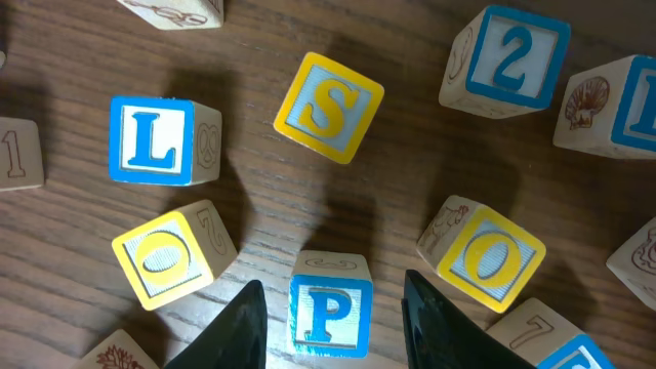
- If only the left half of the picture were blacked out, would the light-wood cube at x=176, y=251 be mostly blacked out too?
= yes
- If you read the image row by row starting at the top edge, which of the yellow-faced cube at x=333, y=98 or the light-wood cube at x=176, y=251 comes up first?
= the yellow-faced cube
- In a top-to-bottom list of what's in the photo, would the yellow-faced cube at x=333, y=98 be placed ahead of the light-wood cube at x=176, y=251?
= yes
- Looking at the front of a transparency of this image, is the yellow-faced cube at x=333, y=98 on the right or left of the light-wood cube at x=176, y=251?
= right
